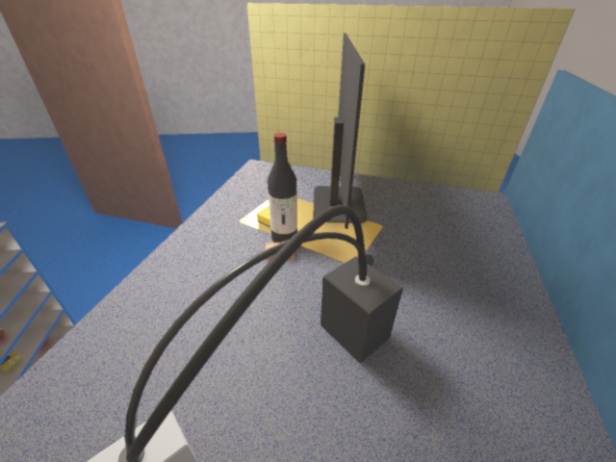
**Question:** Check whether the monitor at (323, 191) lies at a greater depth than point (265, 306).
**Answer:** yes

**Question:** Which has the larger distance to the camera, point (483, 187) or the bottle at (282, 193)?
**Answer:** point (483, 187)

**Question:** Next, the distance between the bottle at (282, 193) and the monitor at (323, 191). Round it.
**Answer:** 35 cm

